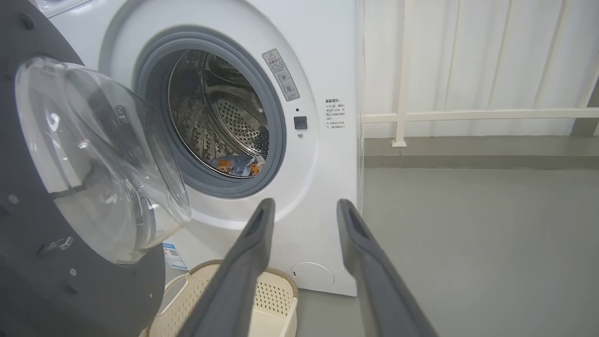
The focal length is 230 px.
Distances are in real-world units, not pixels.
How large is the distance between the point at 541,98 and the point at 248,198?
49.15 inches

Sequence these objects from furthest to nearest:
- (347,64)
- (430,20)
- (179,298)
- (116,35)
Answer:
1. (430,20)
2. (179,298)
3. (116,35)
4. (347,64)

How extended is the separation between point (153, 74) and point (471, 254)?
0.87 m

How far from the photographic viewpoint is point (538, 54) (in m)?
0.84

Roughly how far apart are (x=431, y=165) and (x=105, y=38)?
1218 millimetres

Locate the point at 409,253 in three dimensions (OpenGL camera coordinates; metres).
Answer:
(0.314, -0.241, -0.647)

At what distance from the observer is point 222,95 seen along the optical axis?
2.357 feet

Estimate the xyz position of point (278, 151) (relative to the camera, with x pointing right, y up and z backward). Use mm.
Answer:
(-38, 31, -426)

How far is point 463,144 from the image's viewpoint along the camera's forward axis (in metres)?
1.08

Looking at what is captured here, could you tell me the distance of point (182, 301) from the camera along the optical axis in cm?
49.7

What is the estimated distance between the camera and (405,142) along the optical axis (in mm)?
1124

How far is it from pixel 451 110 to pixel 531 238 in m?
0.63

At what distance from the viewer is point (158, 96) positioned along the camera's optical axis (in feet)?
1.56

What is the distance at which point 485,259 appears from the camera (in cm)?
58.9

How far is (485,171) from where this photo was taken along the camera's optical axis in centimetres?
97.4

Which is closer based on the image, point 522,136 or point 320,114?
point 320,114

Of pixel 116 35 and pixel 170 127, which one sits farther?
pixel 170 127

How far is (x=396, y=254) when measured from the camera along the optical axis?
2.138ft

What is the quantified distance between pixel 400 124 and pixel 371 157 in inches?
8.05

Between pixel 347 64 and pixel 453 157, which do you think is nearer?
pixel 347 64

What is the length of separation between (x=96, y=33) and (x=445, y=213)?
1026 mm

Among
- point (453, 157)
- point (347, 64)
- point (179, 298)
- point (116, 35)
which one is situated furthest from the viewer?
point (453, 157)

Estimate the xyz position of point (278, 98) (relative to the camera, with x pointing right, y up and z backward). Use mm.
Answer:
(-35, 117, -380)
